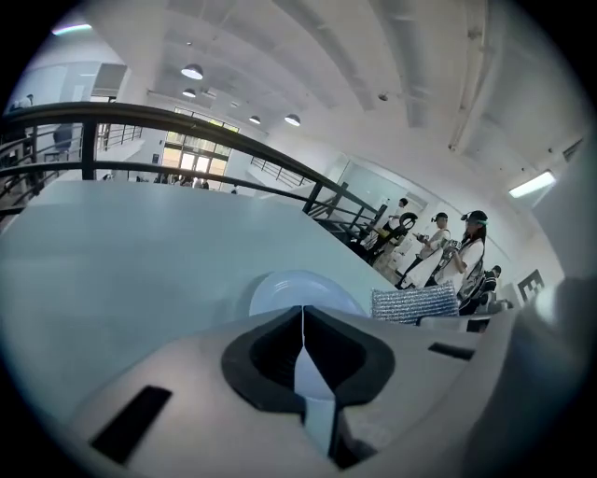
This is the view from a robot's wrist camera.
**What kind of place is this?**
It is a large, bright indoor space with white walls and a high ceiling.

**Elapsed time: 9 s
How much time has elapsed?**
9 seconds have elapsed.

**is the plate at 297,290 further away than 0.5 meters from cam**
No

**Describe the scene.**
A gripper with black jaws is over a pale tabletop, close to a white plate and a silvery textured pad. Behind the table is a black railing, and several people stand to the right, some wearing gear on their heads. Lamps hang from the high white ceiling.

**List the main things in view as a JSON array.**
["plate", "silvery textured pad", "table", "black railing", "people", "ceiling lights", "gripper jaws"]

